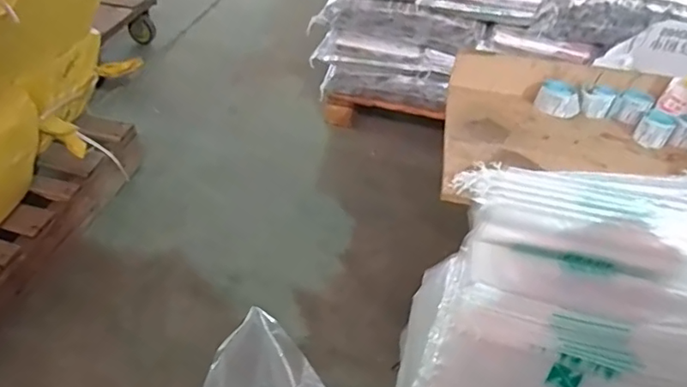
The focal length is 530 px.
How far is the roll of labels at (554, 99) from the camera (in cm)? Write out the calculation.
Edges: (533, 102), (580, 102)
Physical span ≈ 10.0 cm
Apparent span = 580 − 533 = 47 px
Distance from the camera = focal length × physical span ÷ apparent span = 530 × 10.0 ÷ 47 = 112.8 cm
